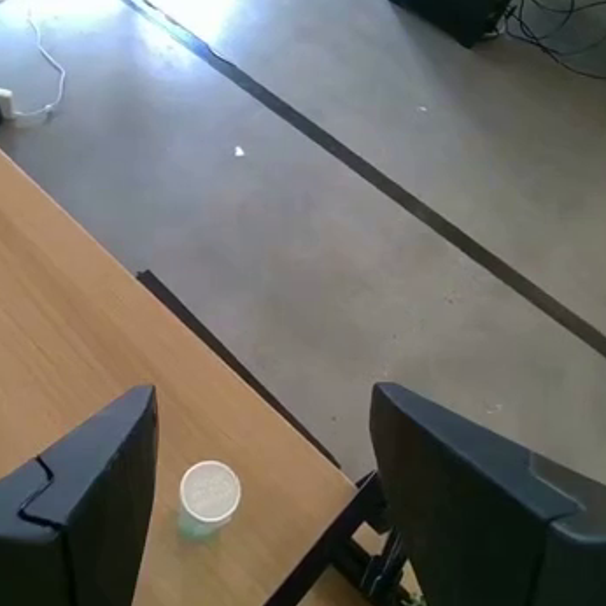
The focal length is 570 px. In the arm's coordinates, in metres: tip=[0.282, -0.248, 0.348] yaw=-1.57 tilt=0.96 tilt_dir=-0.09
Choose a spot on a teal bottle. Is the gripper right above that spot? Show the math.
Teal bottle: at (207, 498)
Where the gripper would land: (188, 582)
Offset right in the image ≈ 0.002 m
Offset up in the image ≈ 0.024 m
Image right, in the arm's axes = (cos(yaw), sin(yaw)) = (cos(-1.57), sin(-1.57)) = (0.001, -1.000)
Image up, in the arm's axes = (-sin(yaw), cos(yaw)) = (1.000, 0.001)
Move = offset right · image right + offset up · image up = 0.002 · (0.001, -1.000) + 0.024 · (1.000, 0.001) = (0.024, -0.002) m
Goal = tip + move = (0.282, -0.248) + (0.024, -0.002) = (0.306, -0.250) m
Distance to move = √(0.024² + (-0.002)²) = 0.024 m
Lined up (within 0.02 m)? 0.024 ≥ 0.02, so no
